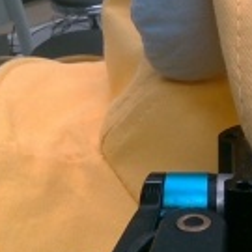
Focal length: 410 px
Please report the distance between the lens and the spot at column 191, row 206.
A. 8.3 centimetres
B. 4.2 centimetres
A

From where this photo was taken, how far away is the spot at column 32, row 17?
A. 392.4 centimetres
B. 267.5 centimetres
B

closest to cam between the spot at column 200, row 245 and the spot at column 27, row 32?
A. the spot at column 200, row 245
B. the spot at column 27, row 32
A

